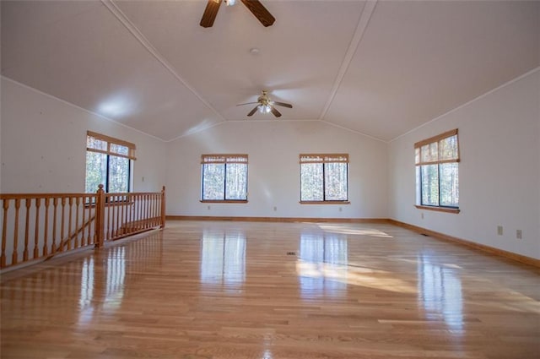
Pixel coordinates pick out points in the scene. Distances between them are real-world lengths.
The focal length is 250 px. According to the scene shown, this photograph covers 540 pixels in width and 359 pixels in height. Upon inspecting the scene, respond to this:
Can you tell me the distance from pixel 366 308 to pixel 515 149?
330cm

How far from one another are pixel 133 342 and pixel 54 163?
426cm

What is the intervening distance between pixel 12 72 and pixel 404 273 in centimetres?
581

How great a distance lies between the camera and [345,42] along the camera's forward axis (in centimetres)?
356

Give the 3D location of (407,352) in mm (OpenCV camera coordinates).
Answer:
(836, 1048, 1528)

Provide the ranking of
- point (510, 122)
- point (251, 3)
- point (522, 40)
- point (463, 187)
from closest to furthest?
1. point (251, 3)
2. point (522, 40)
3. point (510, 122)
4. point (463, 187)

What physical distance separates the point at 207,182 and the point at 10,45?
5522 millimetres

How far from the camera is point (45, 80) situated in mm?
3857

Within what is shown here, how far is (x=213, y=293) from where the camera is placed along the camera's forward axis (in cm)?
239

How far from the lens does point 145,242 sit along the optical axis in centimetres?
469

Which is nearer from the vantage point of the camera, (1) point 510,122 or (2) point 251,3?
(2) point 251,3

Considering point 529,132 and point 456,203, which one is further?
point 456,203

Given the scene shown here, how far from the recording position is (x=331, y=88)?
5246 millimetres

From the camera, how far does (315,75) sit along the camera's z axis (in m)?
4.67

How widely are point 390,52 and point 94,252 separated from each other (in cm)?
528

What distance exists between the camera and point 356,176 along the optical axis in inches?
305

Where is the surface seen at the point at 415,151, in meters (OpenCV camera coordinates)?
(3.53, -0.67, 6.11)

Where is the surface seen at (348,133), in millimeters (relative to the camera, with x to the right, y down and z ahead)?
(2447, -1413, 7824)

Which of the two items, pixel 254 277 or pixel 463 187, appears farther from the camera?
pixel 463 187

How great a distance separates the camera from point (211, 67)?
4453 millimetres

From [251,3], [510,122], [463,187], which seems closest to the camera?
[251,3]

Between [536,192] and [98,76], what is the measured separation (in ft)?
21.2

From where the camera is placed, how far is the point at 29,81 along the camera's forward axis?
3.79 m
